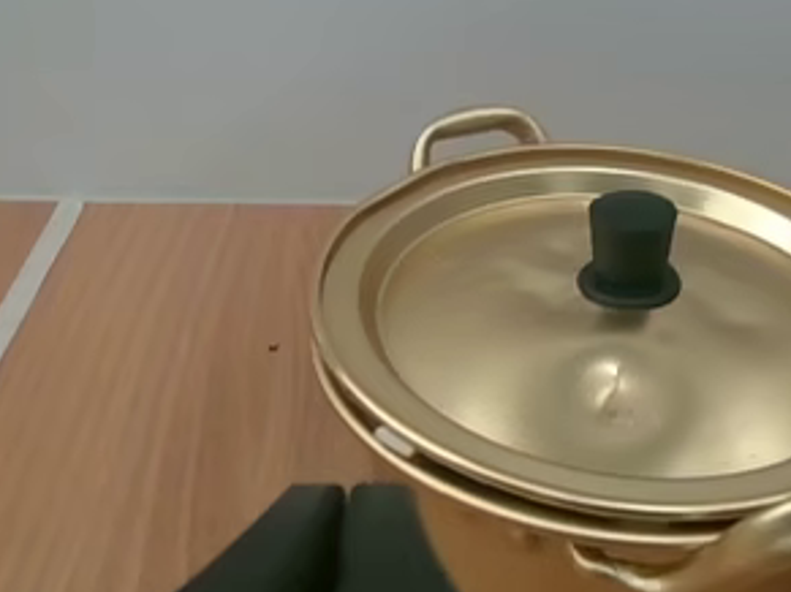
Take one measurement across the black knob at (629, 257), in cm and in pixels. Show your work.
Actual size ≈ 3.2 cm
Edges: (629, 191), (629, 310)
Size in pixels = 310 − 191 = 119 px
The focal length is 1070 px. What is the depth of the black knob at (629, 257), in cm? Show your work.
Distance = focal length × actual size / size in pixels = 1070 × 3.2 / 119 = 28.8 cm
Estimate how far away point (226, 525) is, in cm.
31.9
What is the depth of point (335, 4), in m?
0.454
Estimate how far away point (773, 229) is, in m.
0.336
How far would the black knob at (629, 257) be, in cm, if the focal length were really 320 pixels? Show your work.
Distance = focal length × actual size / size in pixels = 320 × 3.2 / 119 = 8.6 cm
